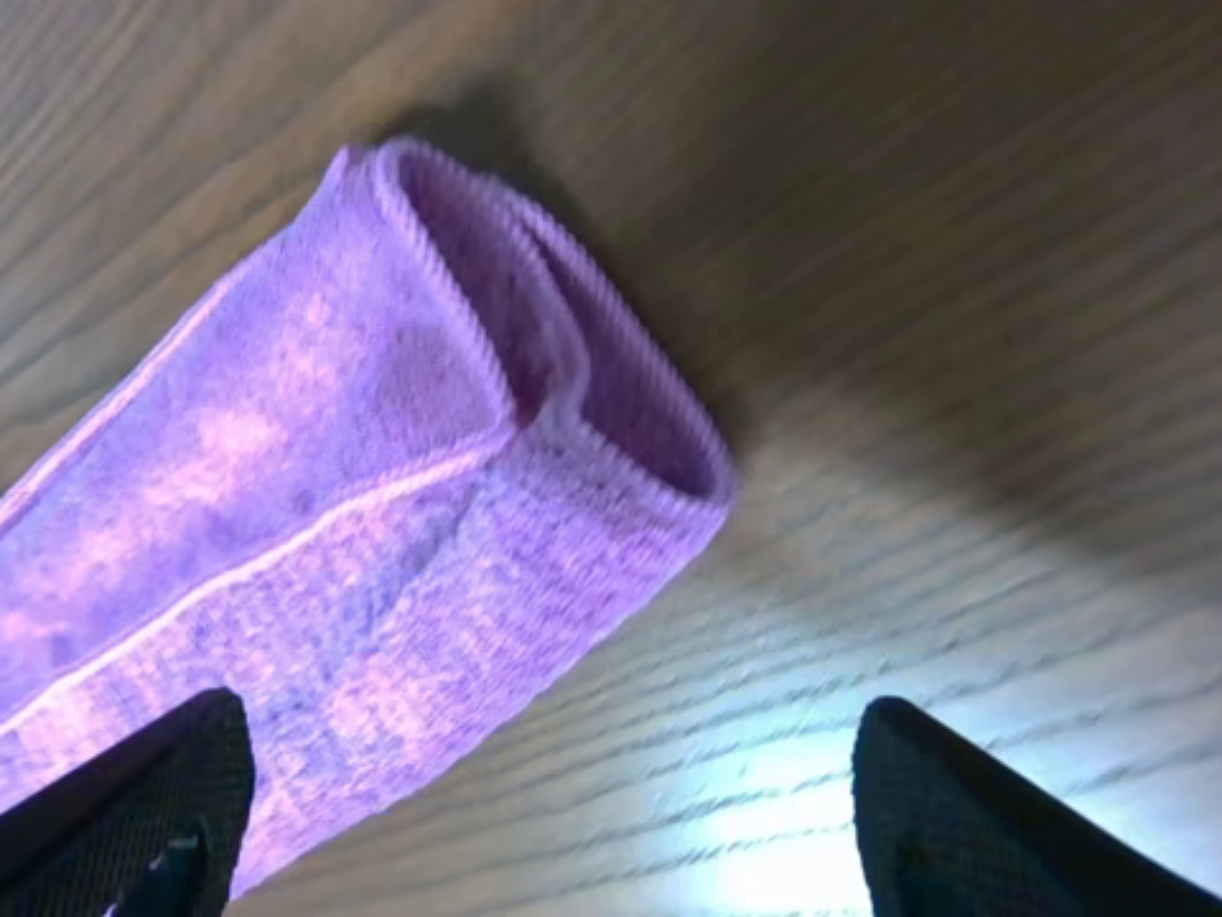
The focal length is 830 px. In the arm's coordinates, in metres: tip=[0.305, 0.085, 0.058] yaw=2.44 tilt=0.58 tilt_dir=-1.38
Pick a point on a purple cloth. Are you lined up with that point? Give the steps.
Purple cloth: at (390, 482)
Where the gripper would land: (714, 612)
Gap right in the image: about -0.057 m
Gap up in the image: about 0.024 m
Image right, in the arm's axes = (cos(yaw), sin(yaw)) = (cos(2.44), sin(2.44)) = (-0.764, 0.645)
Image up, in the arm's axes = (-sin(yaw), cos(yaw)) = (-0.645, -0.764)
Move = gap right * image right + gap up * image up = -0.057 * (-0.764, 0.645) + 0.024 * (-0.645, -0.764) = (0.028, -0.055) m
Goal = tip + move = (0.305, 0.085) + (0.028, -0.055) = (0.333, 0.030) m
Length of the move = sqrt(0.028^2 + (-0.055)^2) = 0.062 m
Lined up (within 0.02 m)? 0.062 >= 0.02, so no
